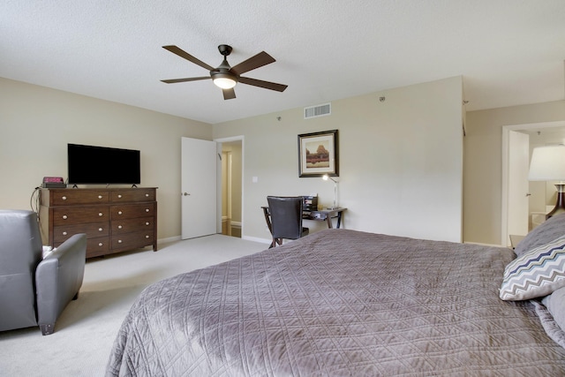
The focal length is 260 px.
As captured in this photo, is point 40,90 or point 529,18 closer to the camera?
point 529,18

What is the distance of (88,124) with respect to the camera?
3.91 m

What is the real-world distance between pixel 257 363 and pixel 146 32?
2664mm

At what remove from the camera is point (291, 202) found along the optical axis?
338cm

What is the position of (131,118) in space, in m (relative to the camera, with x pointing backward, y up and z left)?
(-4.36, 1.18, 2.55)

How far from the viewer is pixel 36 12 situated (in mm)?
2008

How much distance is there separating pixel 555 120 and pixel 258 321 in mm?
5372

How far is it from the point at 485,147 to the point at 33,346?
19.6 feet

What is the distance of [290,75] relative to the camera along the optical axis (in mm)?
3135

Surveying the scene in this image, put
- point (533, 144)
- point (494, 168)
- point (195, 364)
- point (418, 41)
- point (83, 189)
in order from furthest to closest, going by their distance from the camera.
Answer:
point (533, 144), point (494, 168), point (83, 189), point (418, 41), point (195, 364)

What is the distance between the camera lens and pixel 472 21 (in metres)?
2.09

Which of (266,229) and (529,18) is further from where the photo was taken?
(266,229)

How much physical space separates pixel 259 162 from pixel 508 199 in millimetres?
4194

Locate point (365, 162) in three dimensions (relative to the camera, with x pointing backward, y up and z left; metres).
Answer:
(-3.80, 0.39, -1.23)

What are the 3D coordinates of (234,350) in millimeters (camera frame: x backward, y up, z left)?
(-743, -467, 139)

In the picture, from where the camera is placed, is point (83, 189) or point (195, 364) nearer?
point (195, 364)

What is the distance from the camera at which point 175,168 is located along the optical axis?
499 centimetres

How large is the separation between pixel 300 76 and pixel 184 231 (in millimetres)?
3611

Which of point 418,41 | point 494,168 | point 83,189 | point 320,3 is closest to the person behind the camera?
point 320,3

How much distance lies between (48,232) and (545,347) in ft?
14.5

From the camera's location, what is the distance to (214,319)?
0.87 meters

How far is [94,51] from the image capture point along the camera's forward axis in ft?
8.50

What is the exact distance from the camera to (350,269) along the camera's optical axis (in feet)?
4.49
